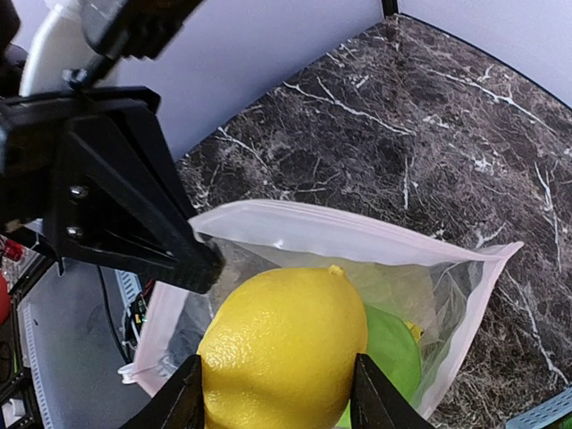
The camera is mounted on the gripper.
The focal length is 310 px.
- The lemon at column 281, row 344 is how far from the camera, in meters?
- About 0.084 meters.
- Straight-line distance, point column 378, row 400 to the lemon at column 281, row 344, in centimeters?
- About 3.2 centimeters.
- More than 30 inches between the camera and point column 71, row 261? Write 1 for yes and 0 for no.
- 0
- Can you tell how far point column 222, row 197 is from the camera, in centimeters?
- About 50.4 centimeters.
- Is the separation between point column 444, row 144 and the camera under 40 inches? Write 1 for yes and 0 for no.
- 1
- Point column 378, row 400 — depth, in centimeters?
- About 6.6 centimeters.
